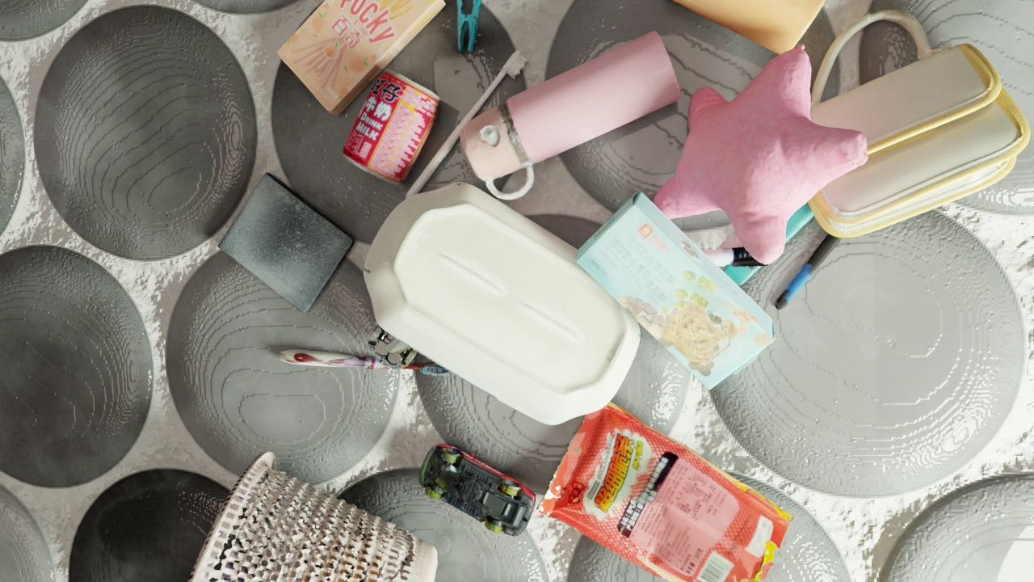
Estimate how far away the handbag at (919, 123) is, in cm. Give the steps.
Edges: (882, 10), (882, 228)
Real size ~ 18.5 cm
Apparent size = 228 - 10 = 218 px
Focal length ~ 740 px
Depth = focal length * real size / apparent size = 740 * 18.5 / 218 = 62.8 cm
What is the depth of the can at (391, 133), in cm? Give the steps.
Edges: (414, 81), (370, 173)
Real size ~ 9.8 cm
Apparent size = sqrt((414 - 370)**2 + (173 - 81)**2) = 102 px
Depth = focal length * real size / apparent size = 740 * 9.8 / 102 = 71.1 cm
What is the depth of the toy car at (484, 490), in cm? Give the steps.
Edges: (424, 461), (529, 519)
Real size ~ 11.8 cm
Apparent size = sqrt((529 - 424)**2 + (519 - 461)**2) = 120 px
Depth = focal length * real size / apparent size = 740 * 11.8 / 120 = 72.8 cm
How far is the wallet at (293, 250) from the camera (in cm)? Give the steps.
Edges: (241, 209), (331, 278)
Real size ~ 11.7 cm
Apparent size = sqrt((331 - 241)**2 + (278 - 209)**2) = 113 px
Depth = focal length * real size / apparent size = 740 * 11.7 / 113 = 76.6 cm
